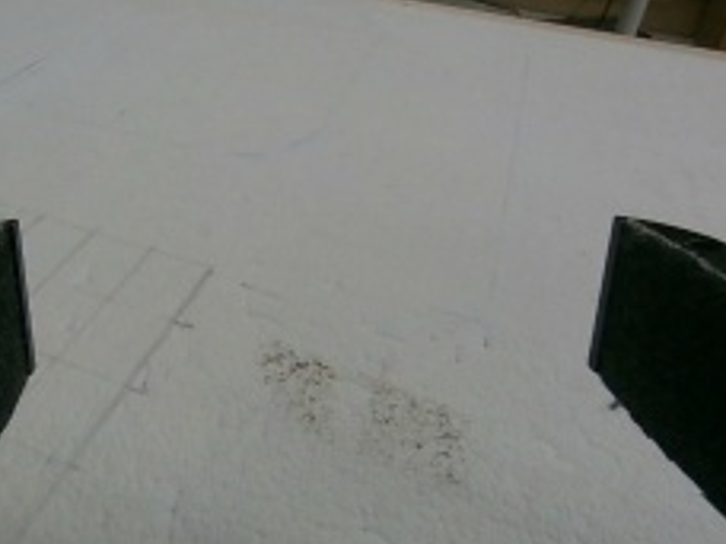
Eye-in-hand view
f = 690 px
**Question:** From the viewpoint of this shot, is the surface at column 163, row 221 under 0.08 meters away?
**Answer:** Nope

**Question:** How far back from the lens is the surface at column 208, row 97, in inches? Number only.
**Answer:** 10.9

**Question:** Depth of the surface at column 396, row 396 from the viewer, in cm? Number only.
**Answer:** 16.9

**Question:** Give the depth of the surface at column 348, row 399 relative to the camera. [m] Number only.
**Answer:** 0.166

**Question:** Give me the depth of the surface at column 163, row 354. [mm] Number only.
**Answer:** 167

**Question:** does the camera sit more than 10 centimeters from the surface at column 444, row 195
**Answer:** Yep

